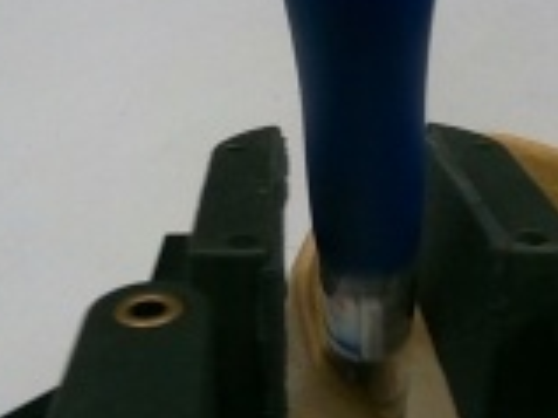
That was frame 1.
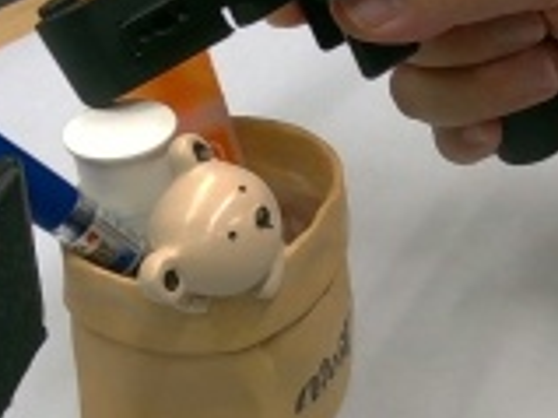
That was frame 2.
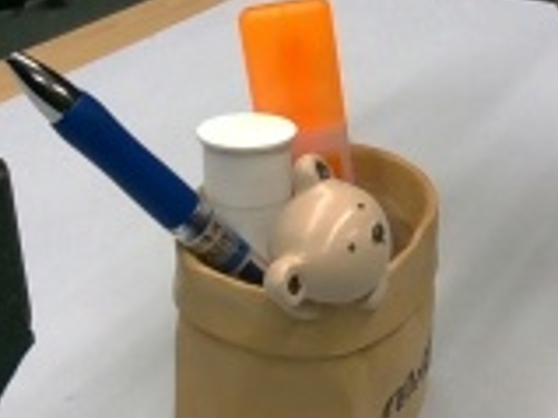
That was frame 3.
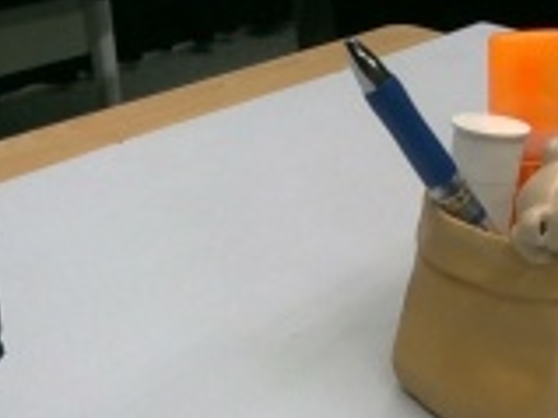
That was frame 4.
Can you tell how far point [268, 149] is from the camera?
47.2 cm.
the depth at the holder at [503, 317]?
24.0 cm.
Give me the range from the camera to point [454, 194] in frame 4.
24.4 cm.
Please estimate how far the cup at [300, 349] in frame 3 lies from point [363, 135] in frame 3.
23.5 cm.
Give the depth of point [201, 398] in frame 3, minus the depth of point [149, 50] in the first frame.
-7.5 cm.
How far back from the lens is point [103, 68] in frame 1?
27.1 cm.
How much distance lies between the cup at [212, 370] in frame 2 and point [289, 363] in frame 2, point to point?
2.0 cm.
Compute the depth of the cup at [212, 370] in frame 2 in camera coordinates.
17.4 cm.
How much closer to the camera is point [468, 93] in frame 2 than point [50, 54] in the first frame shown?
5.9 cm.
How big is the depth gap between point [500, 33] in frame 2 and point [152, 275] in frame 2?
5.7 cm.
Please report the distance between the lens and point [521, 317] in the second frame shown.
25.7 cm.
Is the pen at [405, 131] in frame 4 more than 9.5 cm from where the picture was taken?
Yes.
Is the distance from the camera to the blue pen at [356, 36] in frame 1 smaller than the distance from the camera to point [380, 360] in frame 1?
Yes.
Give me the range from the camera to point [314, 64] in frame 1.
6.2 cm.
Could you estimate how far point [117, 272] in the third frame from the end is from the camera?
17.9 cm.
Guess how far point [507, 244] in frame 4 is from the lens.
23.0 cm.
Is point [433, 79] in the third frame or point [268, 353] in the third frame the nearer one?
Point [268, 353] in the third frame.
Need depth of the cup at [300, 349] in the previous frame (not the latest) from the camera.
18.3 cm.
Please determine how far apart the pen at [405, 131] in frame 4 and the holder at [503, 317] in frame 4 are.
6.7 cm.
